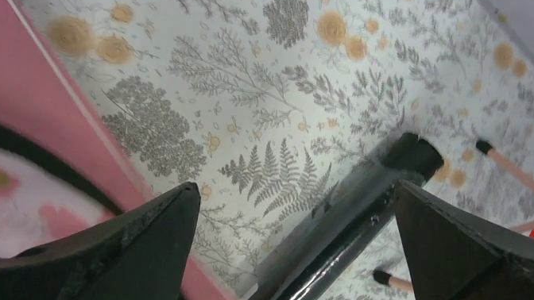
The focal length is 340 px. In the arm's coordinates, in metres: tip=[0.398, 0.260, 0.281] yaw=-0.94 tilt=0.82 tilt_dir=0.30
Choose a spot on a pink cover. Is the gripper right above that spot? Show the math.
Pink cover: pixel (17, 85)
Going straight down, the gripper lands at: (222, 137)
Gap right in the picture ≈ -0.183 m
Gap up in the picture ≈ 0.057 m
Picture right, in the arm's axes = (cos(yaw), sin(yaw)) = (cos(-0.94), sin(-0.94)) = (0.590, -0.808)
Picture up, in the arm's axes = (-sin(yaw), cos(yaw)) = (0.808, 0.590)
Move = gap right × picture right + gap up × picture up = -0.183 × (0.590, -0.808) + 0.057 × (0.808, 0.590) = (-0.062, 0.181) m
Target = tip + move = (0.398, 0.260) + (-0.062, 0.181) = (0.336, 0.441) m
Length of the move = √((-0.062)² + 0.181²) = 0.191 m
Lined up (within 0.02 m)? 0.191 ≥ 0.02, so no
